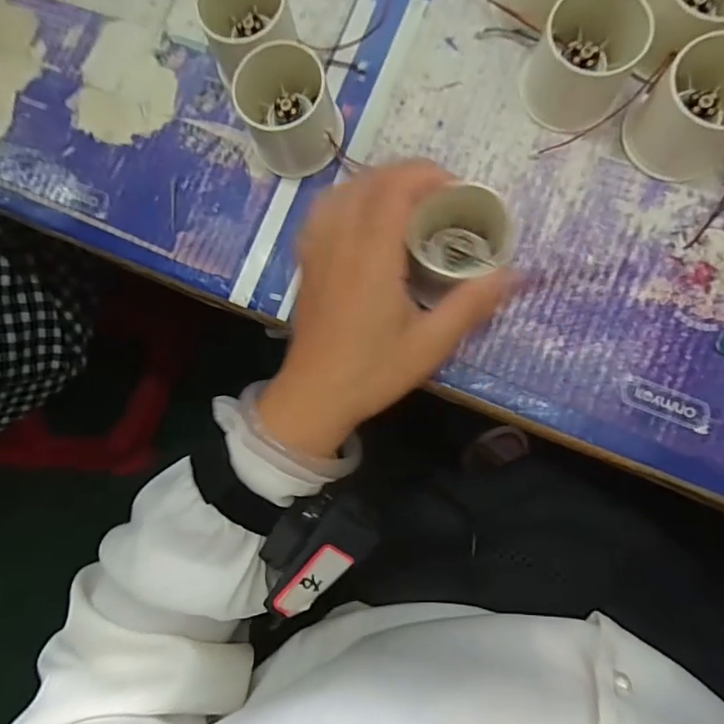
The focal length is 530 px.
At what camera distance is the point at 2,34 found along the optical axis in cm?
34.9

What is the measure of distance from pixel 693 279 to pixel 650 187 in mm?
57

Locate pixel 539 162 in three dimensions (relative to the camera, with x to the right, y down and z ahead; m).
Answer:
(0.104, -0.117, 0.313)

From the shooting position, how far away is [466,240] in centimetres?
28.2

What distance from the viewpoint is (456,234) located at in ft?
0.924

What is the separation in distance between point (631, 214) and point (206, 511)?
0.284m

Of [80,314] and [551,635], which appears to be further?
[80,314]

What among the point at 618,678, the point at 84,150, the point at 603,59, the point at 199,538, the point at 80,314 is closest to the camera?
the point at 618,678

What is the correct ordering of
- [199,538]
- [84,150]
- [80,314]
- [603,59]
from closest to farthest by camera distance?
[199,538] < [603,59] < [84,150] < [80,314]

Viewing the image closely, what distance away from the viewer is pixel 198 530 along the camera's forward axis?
10.40 inches

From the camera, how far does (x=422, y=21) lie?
32.6 centimetres

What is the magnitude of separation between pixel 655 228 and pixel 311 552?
257 millimetres

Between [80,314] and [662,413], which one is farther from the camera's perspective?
[80,314]

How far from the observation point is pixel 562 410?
0.298 metres

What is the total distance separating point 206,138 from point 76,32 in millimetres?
122

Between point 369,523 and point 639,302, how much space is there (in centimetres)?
19.1

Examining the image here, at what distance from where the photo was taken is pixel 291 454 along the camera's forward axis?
0.251m

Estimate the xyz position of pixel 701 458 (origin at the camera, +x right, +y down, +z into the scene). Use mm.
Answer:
(180, 51, 291)

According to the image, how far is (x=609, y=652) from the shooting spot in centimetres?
23.6

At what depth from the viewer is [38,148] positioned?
0.339 metres

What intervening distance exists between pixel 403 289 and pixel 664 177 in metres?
0.175

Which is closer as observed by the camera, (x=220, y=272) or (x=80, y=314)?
(x=220, y=272)

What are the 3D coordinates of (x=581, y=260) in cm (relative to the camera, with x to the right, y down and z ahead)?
(12.4, -5.8, 30.6)
